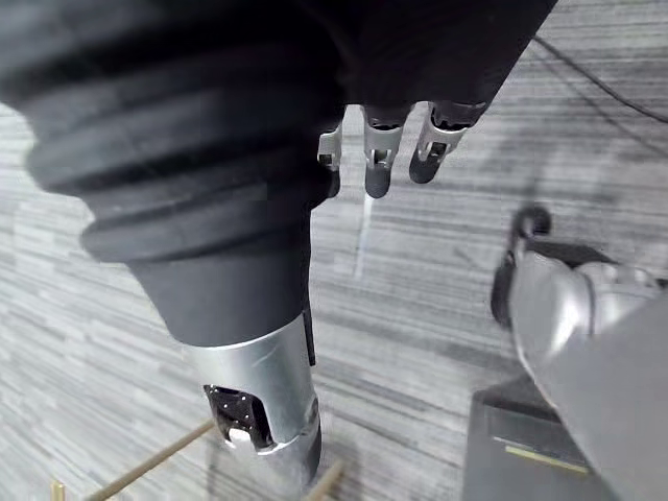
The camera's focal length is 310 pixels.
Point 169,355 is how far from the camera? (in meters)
Maybe 0.924 m.
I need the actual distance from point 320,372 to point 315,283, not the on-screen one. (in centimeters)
roughly 20.1 cm
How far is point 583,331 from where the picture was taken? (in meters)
0.199 m from the camera.
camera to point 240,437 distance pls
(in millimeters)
About 85 mm from the camera.
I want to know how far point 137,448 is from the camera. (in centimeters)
Close to 102.2 cm.
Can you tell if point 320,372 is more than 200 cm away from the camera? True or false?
False
